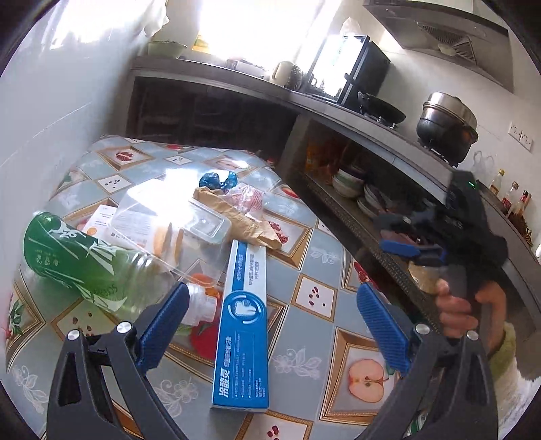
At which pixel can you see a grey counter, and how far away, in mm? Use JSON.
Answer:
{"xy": [338, 111], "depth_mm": 799}

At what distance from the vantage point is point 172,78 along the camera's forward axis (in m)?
0.772

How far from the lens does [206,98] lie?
3.771ft

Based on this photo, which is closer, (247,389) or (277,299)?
(247,389)

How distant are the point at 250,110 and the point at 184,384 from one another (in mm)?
1550

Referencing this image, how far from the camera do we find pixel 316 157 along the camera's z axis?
117.0cm

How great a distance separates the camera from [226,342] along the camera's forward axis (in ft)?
0.519

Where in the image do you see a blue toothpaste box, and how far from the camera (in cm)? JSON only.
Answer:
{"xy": [241, 324], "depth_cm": 17.7}

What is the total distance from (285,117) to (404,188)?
3.127ft

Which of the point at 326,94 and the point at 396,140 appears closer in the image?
the point at 396,140

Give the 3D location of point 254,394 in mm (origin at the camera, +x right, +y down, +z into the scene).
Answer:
(-13, 132, 126)

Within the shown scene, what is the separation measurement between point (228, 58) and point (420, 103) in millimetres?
1345

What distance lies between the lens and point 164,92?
3.568 feet

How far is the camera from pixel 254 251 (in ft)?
0.873

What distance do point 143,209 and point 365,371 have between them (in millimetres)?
331

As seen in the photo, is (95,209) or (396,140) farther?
(396,140)

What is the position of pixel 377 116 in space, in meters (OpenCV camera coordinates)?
(0.545, -0.570, 0.849)

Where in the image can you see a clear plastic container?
[169,217]

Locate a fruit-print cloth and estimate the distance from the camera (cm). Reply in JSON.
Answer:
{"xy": [314, 297], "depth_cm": 28.4}

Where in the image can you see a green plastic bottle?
(91, 264)

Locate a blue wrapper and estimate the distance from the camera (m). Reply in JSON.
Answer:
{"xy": [216, 179], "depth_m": 0.357}

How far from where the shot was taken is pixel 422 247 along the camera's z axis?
229mm

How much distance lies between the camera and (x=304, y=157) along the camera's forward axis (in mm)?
1157
